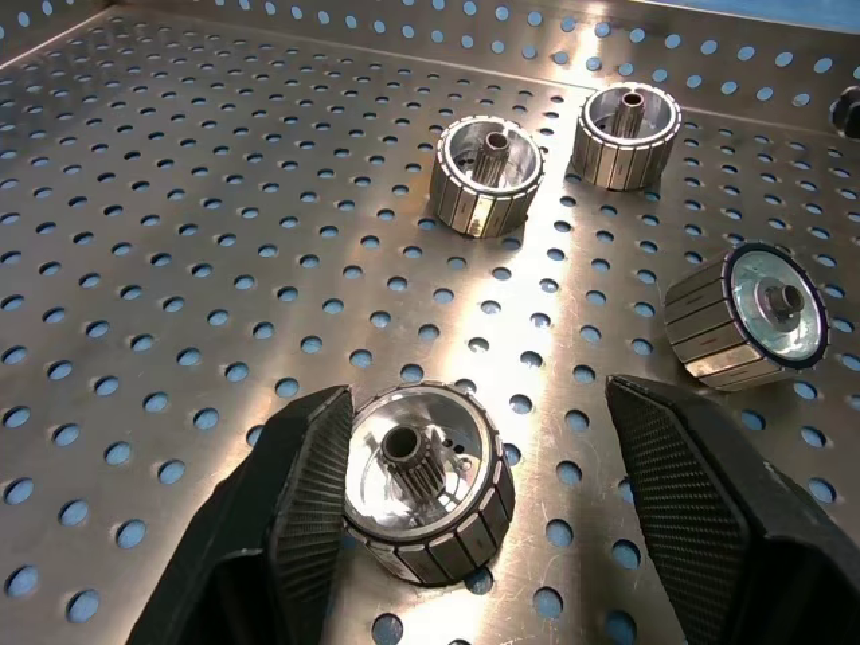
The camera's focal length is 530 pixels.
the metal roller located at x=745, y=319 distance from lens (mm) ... 130
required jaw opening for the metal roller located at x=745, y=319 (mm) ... 41
